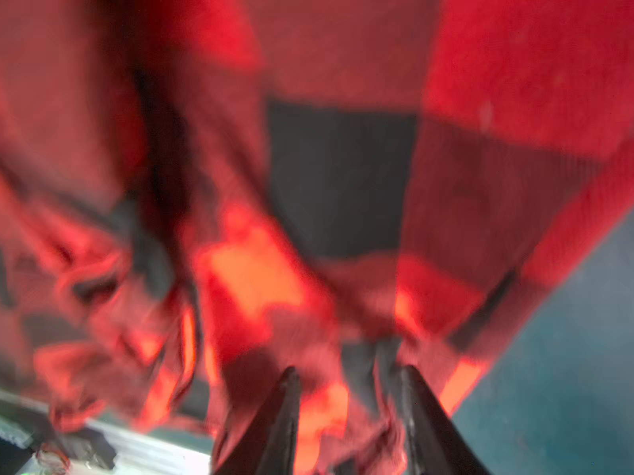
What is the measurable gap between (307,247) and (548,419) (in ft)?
0.460

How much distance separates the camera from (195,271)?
11.3cm

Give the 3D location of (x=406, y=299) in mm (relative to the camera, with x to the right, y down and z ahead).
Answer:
(35, 22, 100)

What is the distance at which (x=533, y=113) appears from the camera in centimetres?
6.2

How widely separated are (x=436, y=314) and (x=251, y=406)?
100 mm

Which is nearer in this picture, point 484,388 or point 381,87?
point 381,87

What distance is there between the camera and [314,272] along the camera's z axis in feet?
0.333

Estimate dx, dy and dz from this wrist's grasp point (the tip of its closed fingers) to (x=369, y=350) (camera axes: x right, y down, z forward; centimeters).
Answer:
(1.5, -0.2, 1.9)

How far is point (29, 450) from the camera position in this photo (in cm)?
30.6

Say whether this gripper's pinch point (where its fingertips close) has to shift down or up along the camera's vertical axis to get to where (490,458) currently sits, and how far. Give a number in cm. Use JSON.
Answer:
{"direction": "down", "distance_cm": 7.2}

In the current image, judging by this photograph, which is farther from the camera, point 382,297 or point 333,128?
point 382,297

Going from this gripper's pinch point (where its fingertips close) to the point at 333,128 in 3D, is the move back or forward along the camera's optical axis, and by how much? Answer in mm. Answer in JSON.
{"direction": "back", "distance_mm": 24}

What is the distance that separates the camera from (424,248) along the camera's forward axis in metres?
0.088

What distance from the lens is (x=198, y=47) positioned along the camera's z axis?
6.7cm

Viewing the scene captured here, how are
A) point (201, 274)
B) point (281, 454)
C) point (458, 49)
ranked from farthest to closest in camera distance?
point (201, 274)
point (281, 454)
point (458, 49)

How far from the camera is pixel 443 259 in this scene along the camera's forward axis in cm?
8.8

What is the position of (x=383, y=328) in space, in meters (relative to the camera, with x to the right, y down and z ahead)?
(0.028, 0.035, 0.108)

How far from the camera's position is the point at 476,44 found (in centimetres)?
5.6

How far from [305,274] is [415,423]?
0.058 meters

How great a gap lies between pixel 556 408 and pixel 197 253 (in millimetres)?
170

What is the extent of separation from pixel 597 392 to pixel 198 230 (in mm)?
175

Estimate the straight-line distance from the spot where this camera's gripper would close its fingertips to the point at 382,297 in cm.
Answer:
3.2

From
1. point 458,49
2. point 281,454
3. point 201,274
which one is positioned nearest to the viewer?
point 458,49

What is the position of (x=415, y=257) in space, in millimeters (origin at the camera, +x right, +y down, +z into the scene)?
(35, 6, 91)

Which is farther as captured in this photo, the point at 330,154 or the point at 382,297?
the point at 382,297

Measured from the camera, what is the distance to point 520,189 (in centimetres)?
7.1

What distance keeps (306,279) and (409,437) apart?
0.059 meters
